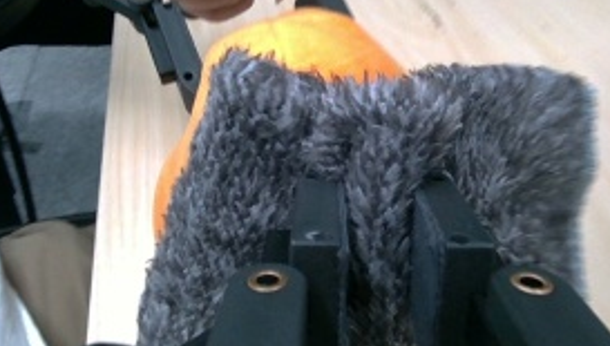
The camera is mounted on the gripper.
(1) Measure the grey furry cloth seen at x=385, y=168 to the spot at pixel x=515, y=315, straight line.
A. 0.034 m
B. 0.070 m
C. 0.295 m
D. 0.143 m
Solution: A.
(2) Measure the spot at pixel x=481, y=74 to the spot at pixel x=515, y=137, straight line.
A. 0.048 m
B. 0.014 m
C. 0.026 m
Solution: B.
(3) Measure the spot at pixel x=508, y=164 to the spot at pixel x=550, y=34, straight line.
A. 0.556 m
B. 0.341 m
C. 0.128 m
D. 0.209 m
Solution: B.
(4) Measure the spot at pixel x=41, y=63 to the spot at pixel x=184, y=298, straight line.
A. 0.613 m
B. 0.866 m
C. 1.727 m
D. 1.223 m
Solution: C.
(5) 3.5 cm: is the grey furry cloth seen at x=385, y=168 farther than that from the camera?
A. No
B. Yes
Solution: B.
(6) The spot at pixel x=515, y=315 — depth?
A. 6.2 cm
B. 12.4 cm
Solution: A.
